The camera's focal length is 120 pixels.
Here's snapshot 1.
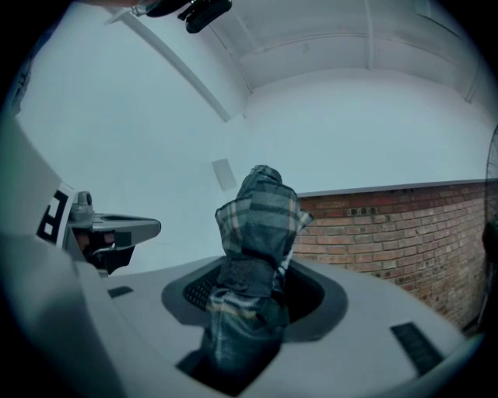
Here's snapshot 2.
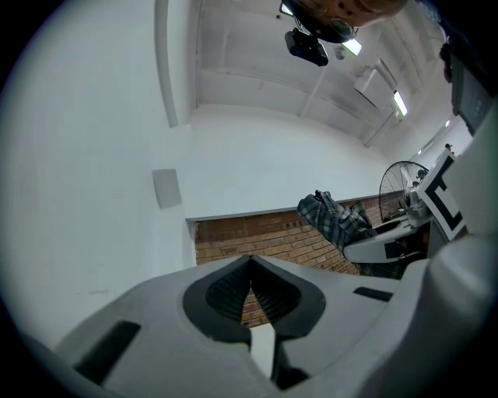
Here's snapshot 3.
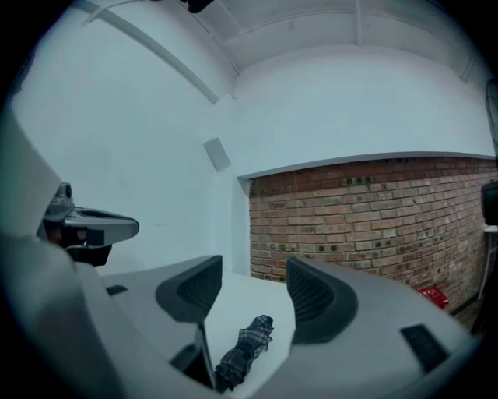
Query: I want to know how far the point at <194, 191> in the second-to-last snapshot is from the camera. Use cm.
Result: 76.7 centimeters
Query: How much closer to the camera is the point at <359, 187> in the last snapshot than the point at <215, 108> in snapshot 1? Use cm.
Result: 26.3 centimeters
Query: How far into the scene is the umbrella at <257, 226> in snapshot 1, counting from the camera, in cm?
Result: 7.8 centimeters
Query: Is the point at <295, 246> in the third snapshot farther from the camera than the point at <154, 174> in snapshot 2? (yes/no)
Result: yes
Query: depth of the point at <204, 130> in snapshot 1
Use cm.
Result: 78.2 centimeters
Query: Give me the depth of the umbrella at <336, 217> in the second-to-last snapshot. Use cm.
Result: 15.3 centimeters
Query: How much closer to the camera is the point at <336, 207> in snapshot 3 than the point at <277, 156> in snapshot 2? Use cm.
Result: 45.2 centimeters
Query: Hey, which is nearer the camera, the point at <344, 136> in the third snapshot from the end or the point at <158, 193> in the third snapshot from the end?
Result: the point at <158, 193> in the third snapshot from the end
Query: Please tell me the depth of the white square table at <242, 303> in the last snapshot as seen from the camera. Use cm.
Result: 37.9 centimeters
